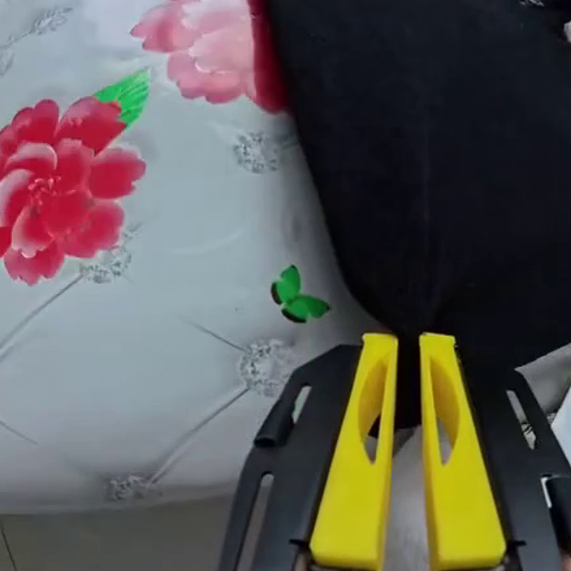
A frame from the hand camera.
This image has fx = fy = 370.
Depth to the spot at (x=561, y=364), please. I need it in inches. 10.0
Depth to the spot at (x=94, y=289), please. I need it in inches. 7.7
Depth to the spot at (x=108, y=336), please. I need it in inches. 7.6
Depth to the spot at (x=212, y=193), please. I need it in inches. 8.8
Depth to the spot at (x=461, y=518), please. I need it in inches. 2.2
Depth to the spot at (x=199, y=332), please. I need it in inches. 7.9
